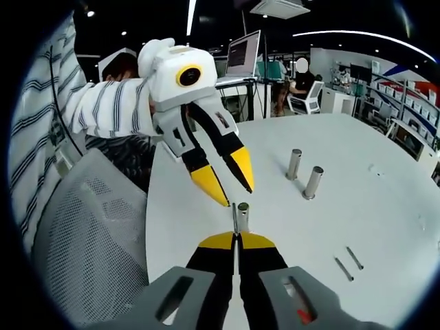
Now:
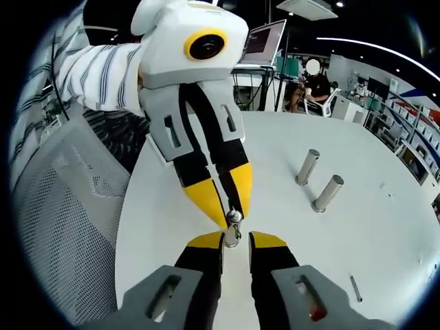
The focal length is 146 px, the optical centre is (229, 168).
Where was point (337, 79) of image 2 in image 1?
[320, 72]
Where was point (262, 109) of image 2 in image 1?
[252, 118]
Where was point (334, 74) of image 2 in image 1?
[316, 67]
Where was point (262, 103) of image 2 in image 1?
[250, 113]
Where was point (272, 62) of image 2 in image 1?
[254, 73]
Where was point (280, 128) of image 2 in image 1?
[269, 133]
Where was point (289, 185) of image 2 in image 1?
[281, 181]
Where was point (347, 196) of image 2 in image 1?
[335, 182]
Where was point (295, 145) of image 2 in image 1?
[284, 147]
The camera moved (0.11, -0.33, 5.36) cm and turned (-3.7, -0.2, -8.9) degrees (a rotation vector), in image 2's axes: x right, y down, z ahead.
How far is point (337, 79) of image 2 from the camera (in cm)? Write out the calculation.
Match in image 1: (320, 72)
Lens distortion: too large to triangulate
Estimated depth ≈ 338.5 cm
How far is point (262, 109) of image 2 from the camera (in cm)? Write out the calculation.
Match in image 1: (252, 118)
Lens distortion: too large to triangulate
Estimated depth ≈ 75.4 cm
